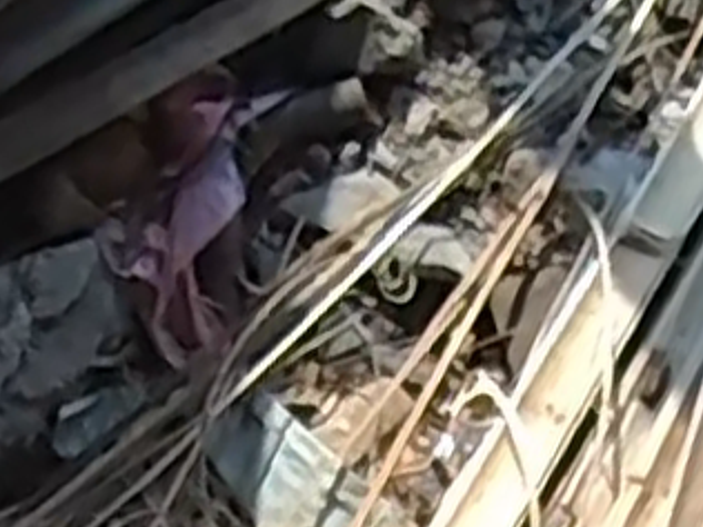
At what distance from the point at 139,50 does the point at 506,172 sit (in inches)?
10.72

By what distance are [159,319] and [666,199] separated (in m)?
0.357

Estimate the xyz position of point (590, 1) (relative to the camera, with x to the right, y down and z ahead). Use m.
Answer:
(0.183, -0.201, 1.107)

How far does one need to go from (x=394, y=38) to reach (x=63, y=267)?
0.284 meters

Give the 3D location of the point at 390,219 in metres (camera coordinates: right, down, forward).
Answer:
(0.027, -0.031, 1.014)

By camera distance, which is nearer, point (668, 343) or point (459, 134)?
point (668, 343)

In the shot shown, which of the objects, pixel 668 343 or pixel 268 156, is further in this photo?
pixel 268 156

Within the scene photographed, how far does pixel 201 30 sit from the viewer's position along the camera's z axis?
100.8 cm

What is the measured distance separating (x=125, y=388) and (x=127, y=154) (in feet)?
0.533

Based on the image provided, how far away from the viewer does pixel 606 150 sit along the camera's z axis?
103.6cm

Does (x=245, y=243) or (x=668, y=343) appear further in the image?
(x=245, y=243)

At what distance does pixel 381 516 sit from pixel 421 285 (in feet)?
0.532

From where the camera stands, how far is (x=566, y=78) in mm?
1077

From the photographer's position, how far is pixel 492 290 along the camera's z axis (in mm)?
999

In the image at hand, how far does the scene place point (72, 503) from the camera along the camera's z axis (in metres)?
0.987

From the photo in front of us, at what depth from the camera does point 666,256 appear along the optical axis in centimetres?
95.0

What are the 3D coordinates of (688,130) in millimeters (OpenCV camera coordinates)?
(233, -92, 1002)

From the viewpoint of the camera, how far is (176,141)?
1011mm

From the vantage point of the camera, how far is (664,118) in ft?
3.535

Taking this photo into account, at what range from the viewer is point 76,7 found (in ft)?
3.288

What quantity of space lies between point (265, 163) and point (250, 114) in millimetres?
37
